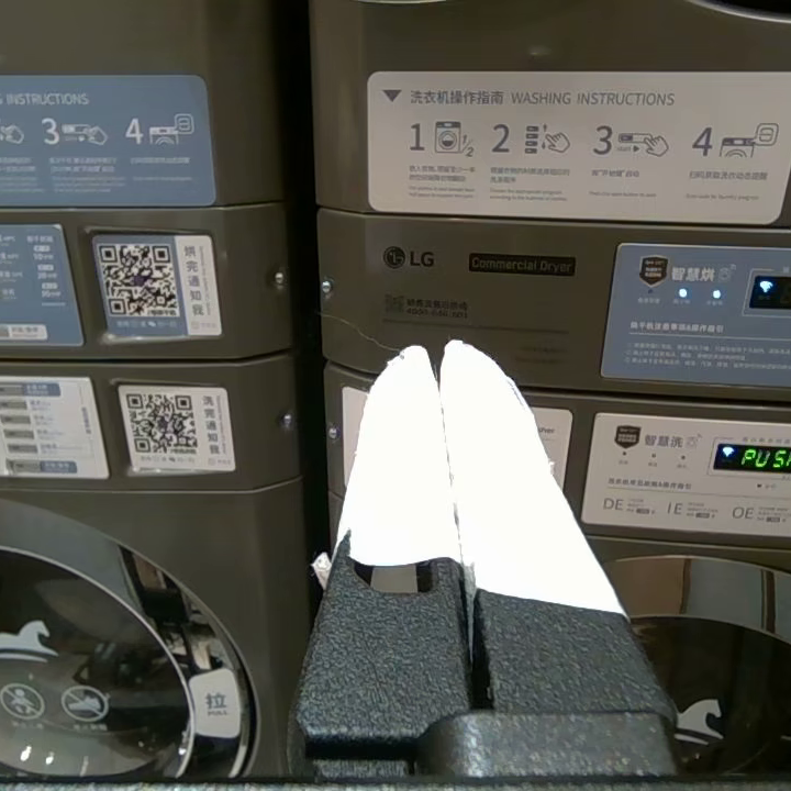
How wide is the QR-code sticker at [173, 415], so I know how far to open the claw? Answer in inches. about 3.8 in
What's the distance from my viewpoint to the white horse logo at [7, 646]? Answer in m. about 0.804 m
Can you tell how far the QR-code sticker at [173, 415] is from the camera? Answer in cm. about 65.3 cm
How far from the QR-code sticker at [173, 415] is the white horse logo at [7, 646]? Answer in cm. about 38.4 cm
